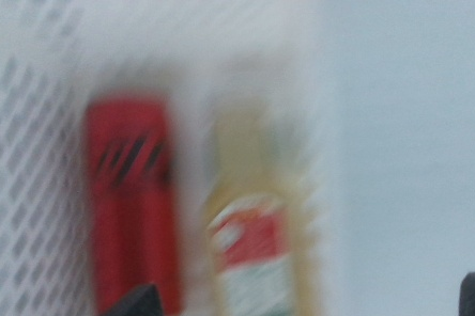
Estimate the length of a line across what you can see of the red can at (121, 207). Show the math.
True span ≈ 4.7 cm
Opposite edges: (91, 210), (175, 204)
Span in pixels = √((175 - 91)² + (210 - 204)²) = 84 px
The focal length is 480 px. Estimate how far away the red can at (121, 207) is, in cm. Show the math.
Distance from the camera = focal length · true span / span in pixels = 480 · 4.7 / 84 = 26.9 cm
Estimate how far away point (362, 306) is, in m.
0.34
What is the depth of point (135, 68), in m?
0.32
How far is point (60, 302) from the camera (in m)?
0.29
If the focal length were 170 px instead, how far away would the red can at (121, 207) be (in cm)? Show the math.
Distance from the camera = focal length · true span / span in pixels = 170 · 4.7 / 84 = 9.5 cm
